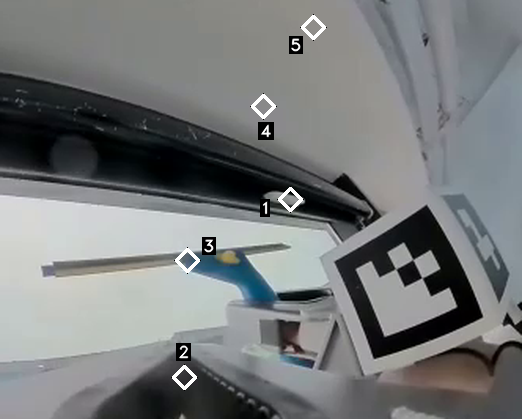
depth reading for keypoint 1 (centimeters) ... 32.6
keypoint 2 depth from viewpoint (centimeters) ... 6.7
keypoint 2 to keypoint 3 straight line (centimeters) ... 16.0
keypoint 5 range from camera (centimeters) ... 32.0
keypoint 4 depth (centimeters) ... 39.0
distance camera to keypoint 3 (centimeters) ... 21.9
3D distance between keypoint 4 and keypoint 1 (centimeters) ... 17.0
